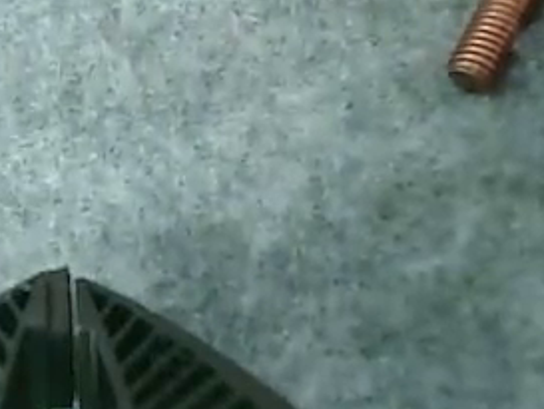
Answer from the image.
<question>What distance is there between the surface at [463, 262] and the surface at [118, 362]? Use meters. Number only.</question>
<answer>0.072</answer>
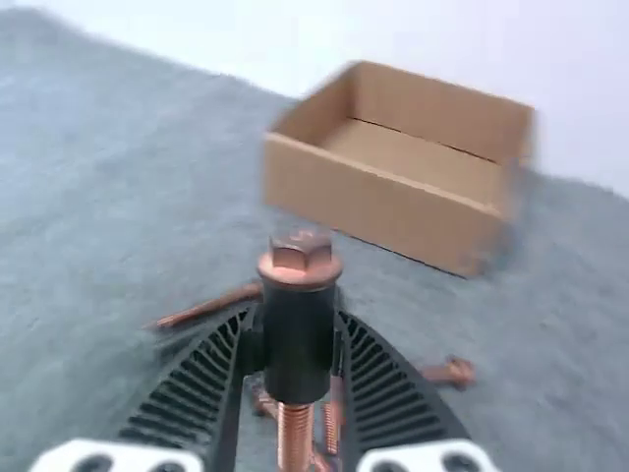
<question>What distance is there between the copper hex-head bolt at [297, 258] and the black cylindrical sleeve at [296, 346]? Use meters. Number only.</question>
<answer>0.025</answer>
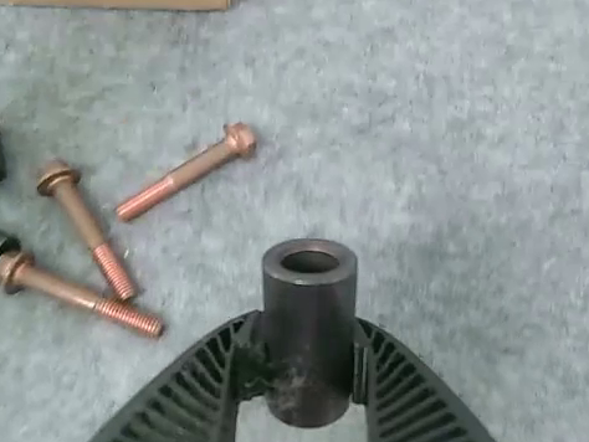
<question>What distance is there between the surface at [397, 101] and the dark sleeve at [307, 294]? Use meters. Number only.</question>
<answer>0.226</answer>
